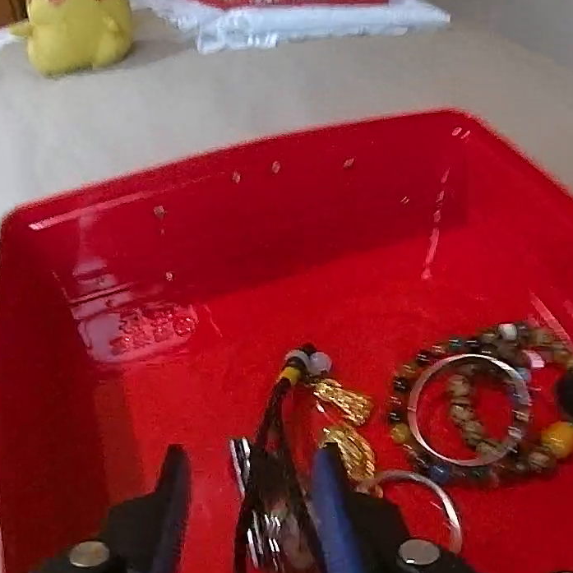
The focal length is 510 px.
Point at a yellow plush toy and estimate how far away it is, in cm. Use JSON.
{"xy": [80, 18], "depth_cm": 44.6}
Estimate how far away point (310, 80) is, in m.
0.432
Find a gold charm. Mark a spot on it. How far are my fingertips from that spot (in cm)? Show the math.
Where the fingertips would meet: at (251, 459), depth ≈ 13.1 cm
Gold charm: at (354, 404), depth ≈ 20.7 cm
Ahead = object depth − fingertip depth = 20.7 − 13.1 = 7.6 cm
Right of the fingertips ≈ 4.3 cm
Down from the fingertips ≈ -0.3 cm
Total distance = √(ahead² + right² + down²) = √(7.6² + 4.3² + (-0.3)²) = 8.7 cm
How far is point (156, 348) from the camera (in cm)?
23.8
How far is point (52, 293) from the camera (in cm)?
23.6
